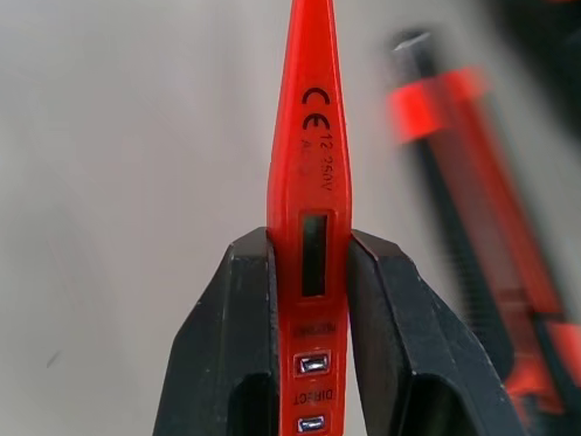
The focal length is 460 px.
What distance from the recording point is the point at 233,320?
0.067 meters

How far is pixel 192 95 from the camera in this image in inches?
5.69

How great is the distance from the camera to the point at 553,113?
0.550 ft

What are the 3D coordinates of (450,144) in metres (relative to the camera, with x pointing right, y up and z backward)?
(0.052, 0.024, -0.153)

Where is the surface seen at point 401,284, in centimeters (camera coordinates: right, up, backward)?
(1.8, -1.1, -7.6)

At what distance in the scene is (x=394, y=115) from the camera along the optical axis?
0.158 metres

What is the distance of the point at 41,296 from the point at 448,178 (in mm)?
132

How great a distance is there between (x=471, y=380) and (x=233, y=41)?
12.5cm

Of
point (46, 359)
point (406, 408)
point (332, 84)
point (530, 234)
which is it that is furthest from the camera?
point (530, 234)

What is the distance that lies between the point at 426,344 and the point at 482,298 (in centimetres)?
9.8

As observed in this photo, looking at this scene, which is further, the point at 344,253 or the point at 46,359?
the point at 46,359

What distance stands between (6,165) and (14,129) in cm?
1.1

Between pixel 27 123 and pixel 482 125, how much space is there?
5.65 inches

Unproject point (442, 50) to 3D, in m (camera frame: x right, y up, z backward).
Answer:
(0.052, 0.058, -0.162)

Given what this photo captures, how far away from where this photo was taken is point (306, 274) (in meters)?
0.090

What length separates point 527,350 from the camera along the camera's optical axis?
0.150 metres

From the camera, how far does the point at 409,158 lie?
0.158 meters

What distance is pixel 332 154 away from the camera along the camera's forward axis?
0.087 m

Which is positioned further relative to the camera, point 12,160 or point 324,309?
point 12,160

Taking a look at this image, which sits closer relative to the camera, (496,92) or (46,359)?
(46,359)

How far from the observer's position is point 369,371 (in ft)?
0.252

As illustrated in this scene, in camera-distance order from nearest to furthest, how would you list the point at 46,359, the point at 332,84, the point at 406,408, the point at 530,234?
the point at 406,408, the point at 332,84, the point at 46,359, the point at 530,234

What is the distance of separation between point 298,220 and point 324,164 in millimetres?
11
